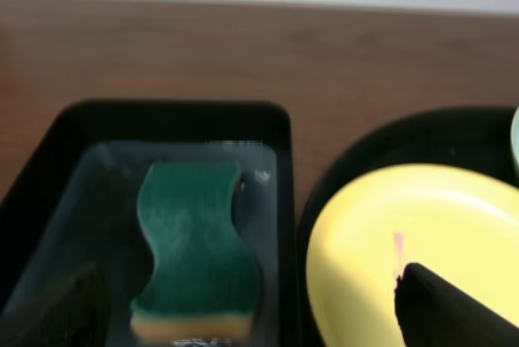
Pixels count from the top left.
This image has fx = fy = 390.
Question: Should the yellow plate at (472, 228) go left or right if it is to be horizontally centred in this photo?
Answer: left

Question: The yellow plate at (472, 228) doesn't move. Which way, right or left, does the green sponge need to travel in the image to reach it?
Answer: right

Question: Toward the green sponge, does the yellow plate at (472, 228) need to move up or down in the image?
Answer: down

